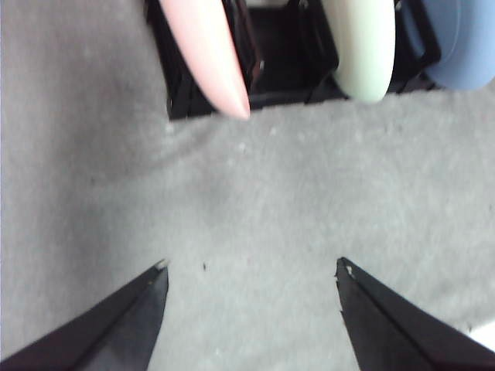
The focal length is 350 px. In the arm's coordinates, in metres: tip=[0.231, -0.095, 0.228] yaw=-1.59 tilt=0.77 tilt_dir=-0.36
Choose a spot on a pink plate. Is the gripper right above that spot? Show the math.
Pink plate: pixel (206, 55)
Going straight down, the gripper lands at: (180, 299)
Gap right in the picture ≈ -0.010 m, ignoring height (the point only appears right of the landing spot because of the viewpoint)
Gap up in the picture ≈ 0.150 m
Picture right, in the arm's axes = (cos(yaw), sin(yaw)) = (cos(-1.59), sin(-1.59)) = (-0.019, -1.000)
Picture up, in the arm's axes = (-sin(yaw), cos(yaw)) = (1.000, -0.019)
Move = gap right × picture right + gap up × picture up = -0.010 × (-0.019, -1.000) + 0.150 × (1.000, -0.019) = (0.150, 0.007) m
New position = tip + move = (0.231, -0.095) + (0.150, 0.007) = (0.381, -0.088) m
Distance to move = √(0.150² + 0.007²) = 0.150 m
Lined up (within 0.02 m)? 0.150 ≥ 0.02, so no
